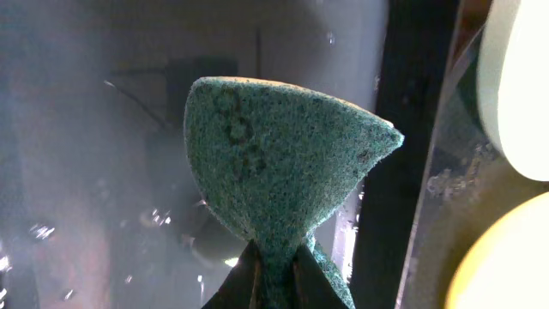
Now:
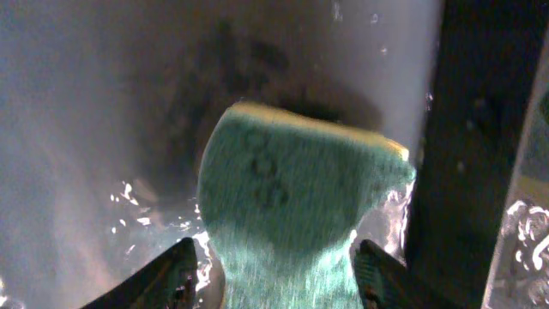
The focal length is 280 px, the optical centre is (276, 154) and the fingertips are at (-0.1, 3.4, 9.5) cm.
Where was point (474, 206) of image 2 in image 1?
[407, 162]
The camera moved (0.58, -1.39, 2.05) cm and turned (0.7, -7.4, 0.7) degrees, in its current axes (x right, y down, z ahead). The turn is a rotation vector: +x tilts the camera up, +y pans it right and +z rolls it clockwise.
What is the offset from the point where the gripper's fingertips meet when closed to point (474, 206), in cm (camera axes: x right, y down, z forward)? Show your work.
Same point in image 1: (407, 162)
Lens distortion: small
With the camera's turn undone = (407, 162) rotated by (-0.7, 7.4, -0.7) degrees = (454, 164)
Shift in y = 164 - 206 = -42 px
Pixels from centre = 164 - 154 = 10 px
Depth = (focal length * move down - pixels from centre * move ahead) / shift = (280 * (-1.39) - 10 * 2.05) / (-42) = (-389.2 - 20.5) / (-42) = -409.7 / (-42) = 9.8 cm
Right of the camera = (x - centre x) * depth / focal length = (474 - 276) * 9.8 / 280 = 6.9 cm
Down from the camera = (y - centre y) * depth / focal length = (206 - 154) * 9.8 / 280 = 1.8 cm
From the fingertips = (right, down, depth) - fingertips = (6.9, 1.8, 9.8) - (-0.1, 3.4, 9.5) = (7.0, -1.6, 0.3) cm
Between the fingers? no
